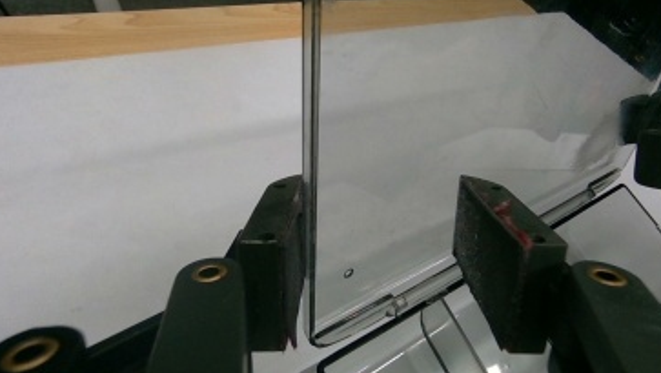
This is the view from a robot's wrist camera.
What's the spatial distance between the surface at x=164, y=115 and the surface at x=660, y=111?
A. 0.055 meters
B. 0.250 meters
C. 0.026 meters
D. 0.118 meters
B.
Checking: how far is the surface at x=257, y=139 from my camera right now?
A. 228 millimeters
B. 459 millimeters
A.
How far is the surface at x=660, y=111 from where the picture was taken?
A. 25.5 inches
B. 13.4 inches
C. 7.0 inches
C.
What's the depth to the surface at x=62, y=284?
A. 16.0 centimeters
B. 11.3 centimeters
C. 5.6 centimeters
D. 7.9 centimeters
A.
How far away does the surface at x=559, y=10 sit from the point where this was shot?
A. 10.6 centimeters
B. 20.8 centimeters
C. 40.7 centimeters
A.
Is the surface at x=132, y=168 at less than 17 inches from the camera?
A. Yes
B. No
A.
